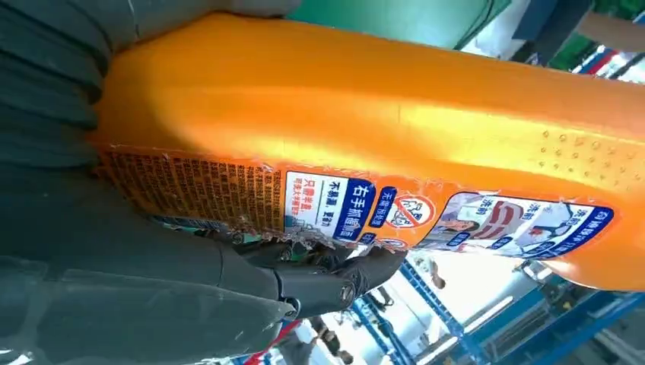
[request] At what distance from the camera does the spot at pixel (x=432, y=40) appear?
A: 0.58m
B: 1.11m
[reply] A
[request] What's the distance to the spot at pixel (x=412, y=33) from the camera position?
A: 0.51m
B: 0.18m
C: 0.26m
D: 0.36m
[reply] A
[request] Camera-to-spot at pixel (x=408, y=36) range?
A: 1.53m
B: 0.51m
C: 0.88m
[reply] B
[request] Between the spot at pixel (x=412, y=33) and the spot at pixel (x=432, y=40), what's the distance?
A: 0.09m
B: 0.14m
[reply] A
